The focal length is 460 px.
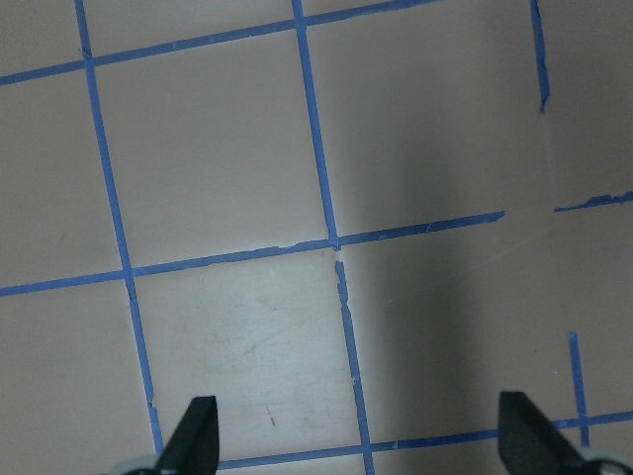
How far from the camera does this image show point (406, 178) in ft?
1.64

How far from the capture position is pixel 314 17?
49.3 cm

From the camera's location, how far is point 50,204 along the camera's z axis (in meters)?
0.53

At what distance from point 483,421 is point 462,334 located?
0.10 m

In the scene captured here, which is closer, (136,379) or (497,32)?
(497,32)

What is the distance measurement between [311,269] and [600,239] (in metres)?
0.31

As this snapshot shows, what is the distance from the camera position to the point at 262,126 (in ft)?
1.66

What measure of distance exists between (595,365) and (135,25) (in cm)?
62.9

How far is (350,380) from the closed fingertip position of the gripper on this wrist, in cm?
37.4

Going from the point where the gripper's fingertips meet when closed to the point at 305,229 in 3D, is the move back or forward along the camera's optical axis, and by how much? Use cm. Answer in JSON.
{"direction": "forward", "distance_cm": 35.0}

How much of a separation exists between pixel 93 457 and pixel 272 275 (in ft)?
1.02

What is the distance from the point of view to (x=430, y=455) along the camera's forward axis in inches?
20.44

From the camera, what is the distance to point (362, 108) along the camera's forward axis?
497 mm

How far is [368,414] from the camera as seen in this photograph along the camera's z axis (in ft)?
1.71

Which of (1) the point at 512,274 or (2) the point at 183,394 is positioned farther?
(2) the point at 183,394

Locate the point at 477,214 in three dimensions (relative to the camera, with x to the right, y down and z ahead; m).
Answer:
(0.171, -0.027, 0.497)

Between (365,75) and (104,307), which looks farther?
(104,307)

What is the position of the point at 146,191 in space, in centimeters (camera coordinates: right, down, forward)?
(-19.5, -5.4, 51.9)

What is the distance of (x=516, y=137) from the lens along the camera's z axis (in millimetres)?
488

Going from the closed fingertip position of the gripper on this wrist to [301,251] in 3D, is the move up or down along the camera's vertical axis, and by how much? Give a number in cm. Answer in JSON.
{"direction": "up", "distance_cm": 4.3}

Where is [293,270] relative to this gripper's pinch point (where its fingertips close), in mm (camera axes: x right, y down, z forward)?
(-42, -22, 354)

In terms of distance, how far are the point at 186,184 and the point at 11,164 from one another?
208 millimetres

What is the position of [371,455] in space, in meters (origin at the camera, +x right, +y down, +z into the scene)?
(0.059, 0.247, 0.523)

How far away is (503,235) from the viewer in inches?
19.53

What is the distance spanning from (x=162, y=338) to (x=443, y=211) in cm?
34.9
